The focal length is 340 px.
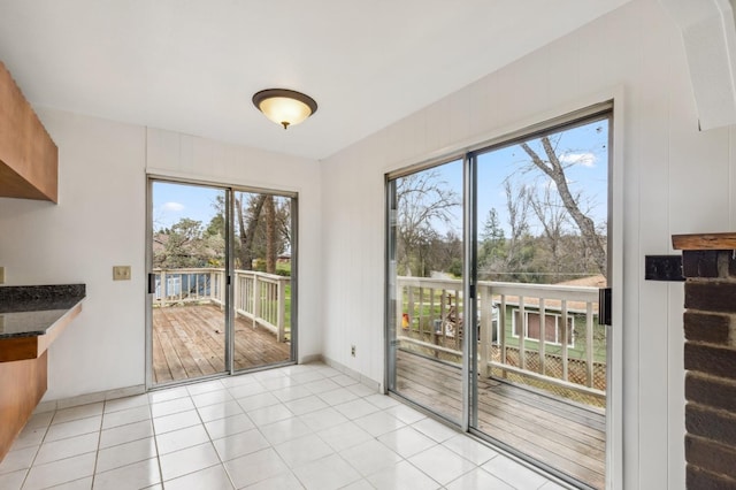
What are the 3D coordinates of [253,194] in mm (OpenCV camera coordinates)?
(-1289, -563, 3848)

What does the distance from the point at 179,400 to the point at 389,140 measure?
2.97m

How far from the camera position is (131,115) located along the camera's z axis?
9.62 ft

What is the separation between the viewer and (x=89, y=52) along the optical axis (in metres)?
2.04

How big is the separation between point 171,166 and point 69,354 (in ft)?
6.00

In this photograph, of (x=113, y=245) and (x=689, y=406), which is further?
(x=113, y=245)

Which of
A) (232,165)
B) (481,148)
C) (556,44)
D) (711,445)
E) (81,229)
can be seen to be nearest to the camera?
(711,445)

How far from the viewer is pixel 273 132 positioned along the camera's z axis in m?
3.37

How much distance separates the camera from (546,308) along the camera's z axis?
2408 millimetres

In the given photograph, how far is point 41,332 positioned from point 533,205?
2707 millimetres

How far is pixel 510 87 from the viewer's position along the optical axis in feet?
7.03

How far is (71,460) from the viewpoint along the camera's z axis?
2.11 meters

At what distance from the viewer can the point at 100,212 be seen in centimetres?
297

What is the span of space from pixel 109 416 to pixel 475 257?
3.06 metres

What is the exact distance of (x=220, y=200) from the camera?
11.9 ft

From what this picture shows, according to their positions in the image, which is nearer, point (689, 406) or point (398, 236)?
point (689, 406)

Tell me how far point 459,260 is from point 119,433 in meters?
2.75

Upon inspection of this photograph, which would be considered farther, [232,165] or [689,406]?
[232,165]

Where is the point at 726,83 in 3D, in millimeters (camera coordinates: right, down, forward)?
(1255, -566, 1196)

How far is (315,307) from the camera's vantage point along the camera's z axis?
417cm

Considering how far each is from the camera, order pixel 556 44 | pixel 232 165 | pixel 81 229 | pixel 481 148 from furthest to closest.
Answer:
1. pixel 232 165
2. pixel 81 229
3. pixel 481 148
4. pixel 556 44

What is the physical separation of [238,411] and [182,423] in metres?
0.41

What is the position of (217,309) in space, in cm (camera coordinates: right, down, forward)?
(-160, 69, 364)
